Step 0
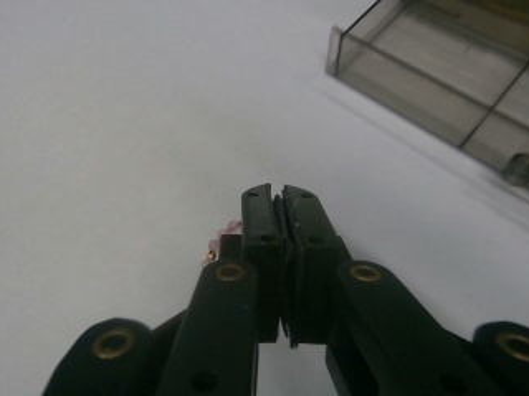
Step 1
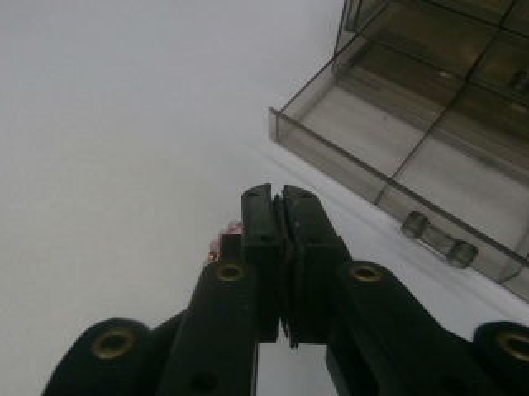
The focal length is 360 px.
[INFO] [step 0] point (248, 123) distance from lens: 7.4 in.
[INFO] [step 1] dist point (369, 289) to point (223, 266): 1.1 in.
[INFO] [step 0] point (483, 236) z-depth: 6.2 in.
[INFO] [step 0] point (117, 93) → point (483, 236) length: 7.7 in.
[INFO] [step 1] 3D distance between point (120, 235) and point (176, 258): 1.5 in.
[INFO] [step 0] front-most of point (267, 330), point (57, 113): Point (267, 330).
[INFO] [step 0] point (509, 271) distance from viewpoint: 5.9 in.
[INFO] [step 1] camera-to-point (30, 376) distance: 6.6 in.
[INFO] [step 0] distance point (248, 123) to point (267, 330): 5.0 in.
